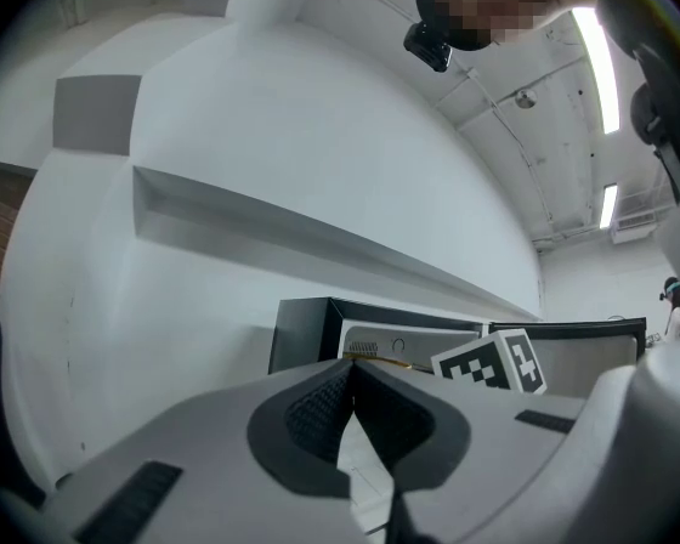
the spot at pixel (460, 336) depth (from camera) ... 381 mm
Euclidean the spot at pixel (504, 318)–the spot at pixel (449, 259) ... 1567 mm
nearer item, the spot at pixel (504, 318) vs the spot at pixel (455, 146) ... the spot at pixel (455, 146)
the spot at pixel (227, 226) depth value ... 534 mm
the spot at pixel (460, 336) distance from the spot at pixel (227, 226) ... 739 mm
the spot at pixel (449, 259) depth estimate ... 804 mm
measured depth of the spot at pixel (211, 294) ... 486 mm
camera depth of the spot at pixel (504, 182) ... 1692 mm
